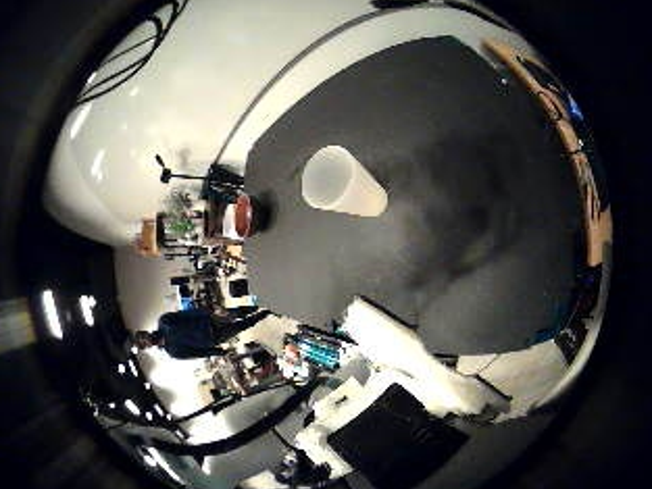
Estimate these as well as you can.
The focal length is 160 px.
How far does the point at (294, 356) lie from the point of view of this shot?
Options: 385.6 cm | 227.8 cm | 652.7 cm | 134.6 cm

134.6 cm

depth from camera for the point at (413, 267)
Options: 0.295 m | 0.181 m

0.295 m

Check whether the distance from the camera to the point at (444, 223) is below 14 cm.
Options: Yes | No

No

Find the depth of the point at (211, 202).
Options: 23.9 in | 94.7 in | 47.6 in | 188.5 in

47.6 in

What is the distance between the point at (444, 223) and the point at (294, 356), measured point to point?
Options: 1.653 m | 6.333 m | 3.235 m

1.653 m

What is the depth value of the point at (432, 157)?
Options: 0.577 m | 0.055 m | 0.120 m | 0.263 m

0.263 m

